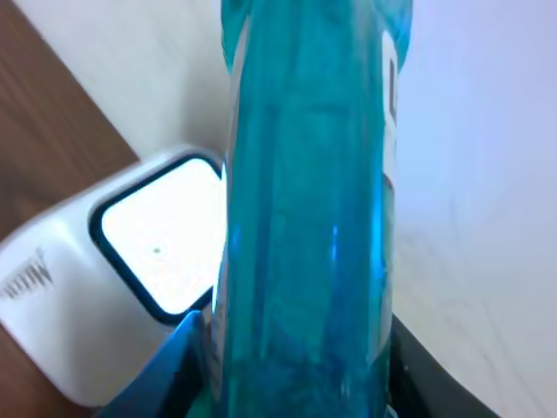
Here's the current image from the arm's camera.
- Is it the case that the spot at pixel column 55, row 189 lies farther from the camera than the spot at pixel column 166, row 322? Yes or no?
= Yes
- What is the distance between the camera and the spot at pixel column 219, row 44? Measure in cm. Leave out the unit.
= 24.7
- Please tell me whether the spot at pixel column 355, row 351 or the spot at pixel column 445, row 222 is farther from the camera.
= spot at pixel column 445, row 222
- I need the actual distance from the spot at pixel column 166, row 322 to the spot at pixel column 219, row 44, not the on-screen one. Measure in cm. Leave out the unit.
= 17.6
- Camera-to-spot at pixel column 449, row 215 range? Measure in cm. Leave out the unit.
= 24.5
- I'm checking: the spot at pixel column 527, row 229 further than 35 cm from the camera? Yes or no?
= No
